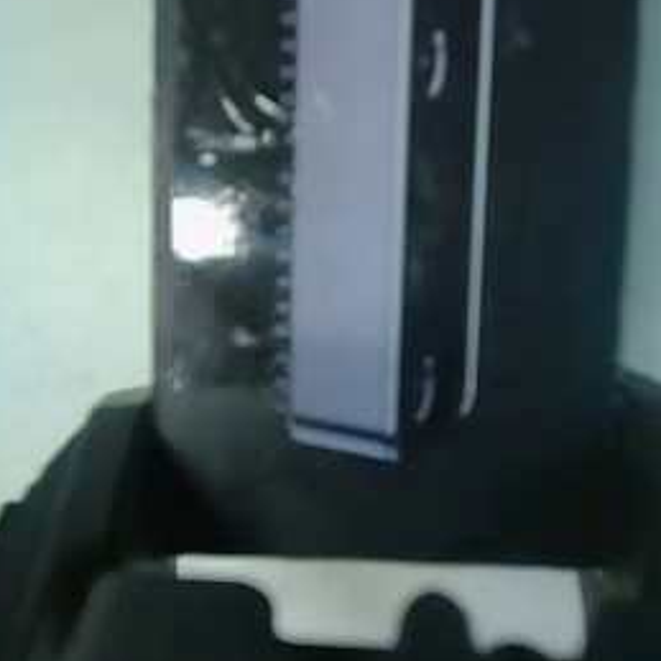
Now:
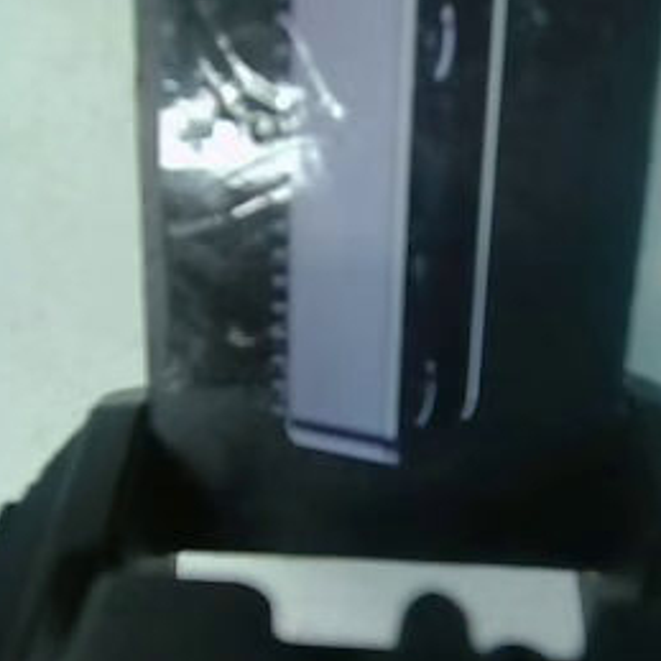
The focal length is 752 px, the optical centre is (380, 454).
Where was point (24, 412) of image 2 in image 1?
hidden
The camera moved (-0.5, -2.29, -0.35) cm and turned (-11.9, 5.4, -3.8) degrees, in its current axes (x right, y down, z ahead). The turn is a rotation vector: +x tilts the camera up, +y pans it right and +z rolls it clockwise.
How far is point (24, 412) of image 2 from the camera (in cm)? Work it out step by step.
Same point in image 1: hidden, so can't triangulate
Estimated depth ≈ 13.8 cm
